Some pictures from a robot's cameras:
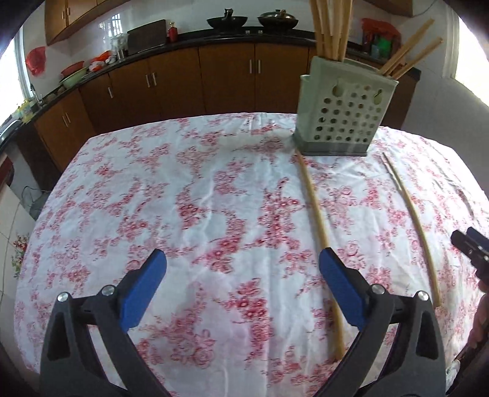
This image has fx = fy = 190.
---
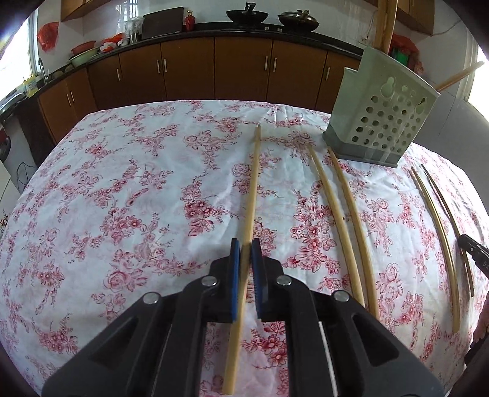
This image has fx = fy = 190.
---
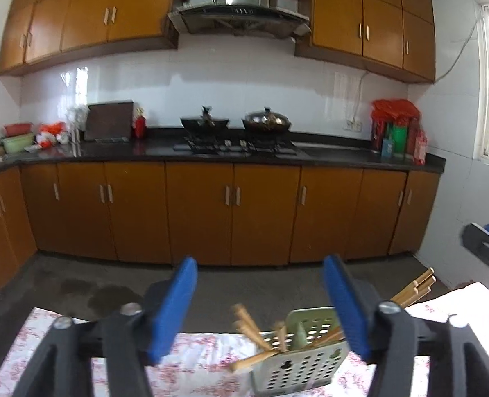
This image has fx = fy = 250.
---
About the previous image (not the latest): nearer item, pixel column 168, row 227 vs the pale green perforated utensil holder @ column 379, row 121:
Pixel column 168, row 227.
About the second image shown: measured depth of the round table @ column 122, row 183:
15.9 cm.
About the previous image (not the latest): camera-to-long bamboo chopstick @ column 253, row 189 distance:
16.0 cm.
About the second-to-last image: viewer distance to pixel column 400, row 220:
15.2 cm.
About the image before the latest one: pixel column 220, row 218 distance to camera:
14.3 cm.
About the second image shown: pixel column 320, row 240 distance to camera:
13.6 cm.
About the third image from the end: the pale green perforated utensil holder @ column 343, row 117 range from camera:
20.6 cm.
